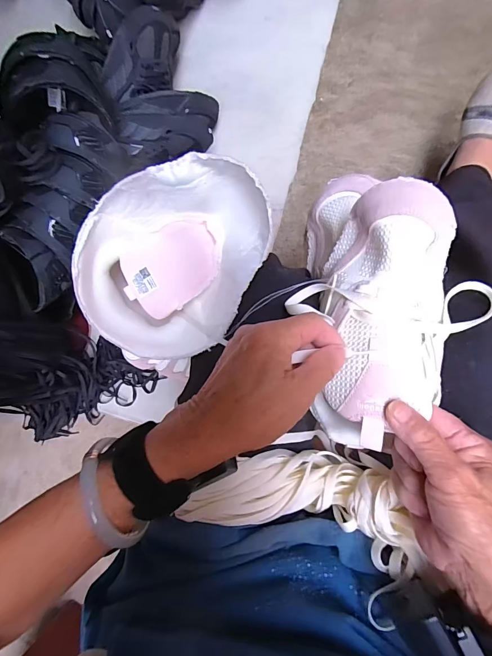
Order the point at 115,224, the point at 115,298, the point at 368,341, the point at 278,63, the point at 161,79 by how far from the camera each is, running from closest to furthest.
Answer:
the point at 368,341 → the point at 115,224 → the point at 115,298 → the point at 161,79 → the point at 278,63

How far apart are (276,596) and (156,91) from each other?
75.3 cm

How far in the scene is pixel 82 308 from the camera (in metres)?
0.305

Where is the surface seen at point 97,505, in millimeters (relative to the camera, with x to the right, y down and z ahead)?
(-85, 102, 195)

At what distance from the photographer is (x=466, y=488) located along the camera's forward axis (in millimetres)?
208

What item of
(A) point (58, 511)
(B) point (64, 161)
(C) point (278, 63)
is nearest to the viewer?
(A) point (58, 511)

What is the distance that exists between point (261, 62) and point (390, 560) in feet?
2.811

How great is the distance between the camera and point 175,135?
2.005 feet

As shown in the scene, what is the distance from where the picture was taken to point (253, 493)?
0.293 m

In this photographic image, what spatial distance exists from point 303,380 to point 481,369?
0.534ft

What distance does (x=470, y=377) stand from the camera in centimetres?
27.3

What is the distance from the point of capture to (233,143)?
699 millimetres

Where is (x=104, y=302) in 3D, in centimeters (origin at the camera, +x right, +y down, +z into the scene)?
(-14.1, -2.5, 33.9)

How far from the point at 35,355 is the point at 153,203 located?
46.5cm

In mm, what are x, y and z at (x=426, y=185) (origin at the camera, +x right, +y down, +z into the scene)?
(135, -106, 254)

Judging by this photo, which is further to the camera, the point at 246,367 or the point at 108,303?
the point at 108,303

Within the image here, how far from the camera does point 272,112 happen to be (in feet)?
2.270

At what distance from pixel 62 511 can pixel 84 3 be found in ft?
2.992

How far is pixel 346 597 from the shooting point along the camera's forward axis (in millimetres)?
277

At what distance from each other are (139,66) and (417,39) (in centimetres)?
52.7

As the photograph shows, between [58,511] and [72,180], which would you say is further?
[72,180]

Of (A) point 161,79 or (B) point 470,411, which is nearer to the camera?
(B) point 470,411

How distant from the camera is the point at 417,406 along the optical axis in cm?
24.8
